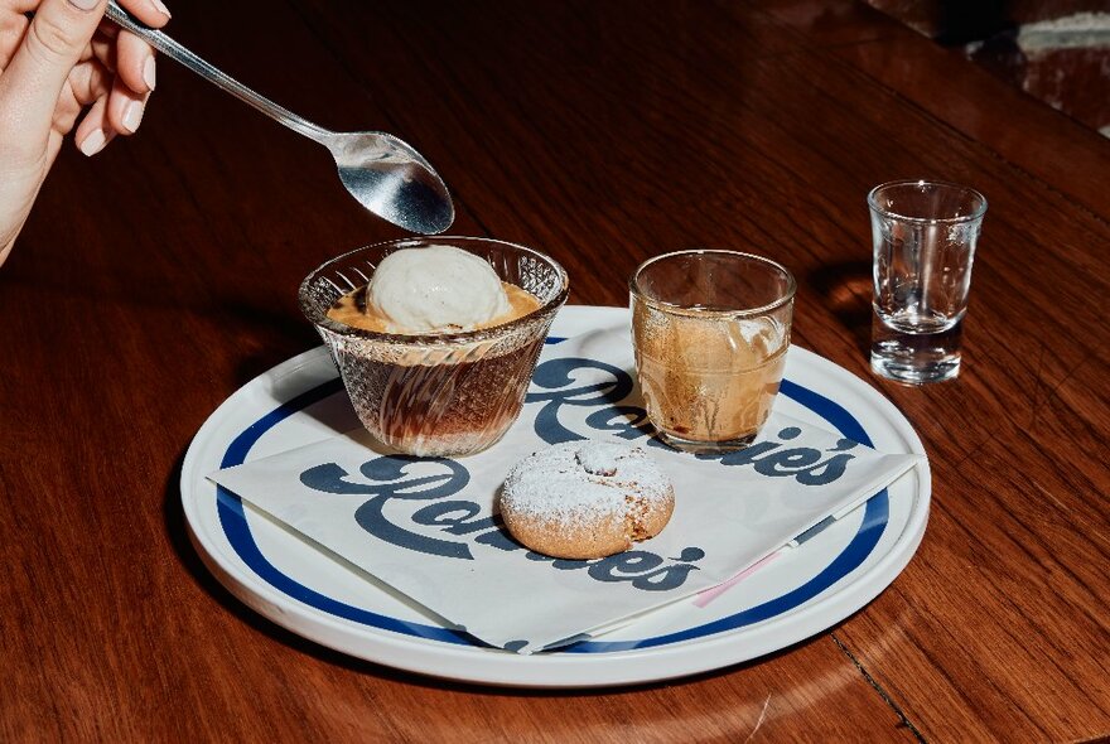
length estimate for the empty shot glass at [921, 276] = 0.087 metres
the empty shot glass at [921, 276] width (real) = 0.041 metres
the white paper napkin at [517, 583] maximum length = 0.261 metres
farthest of the powdered sugar cookie and the empty shot glass at [921, 276] = The empty shot glass
the white ceramic plate depth value = 0.662 metres
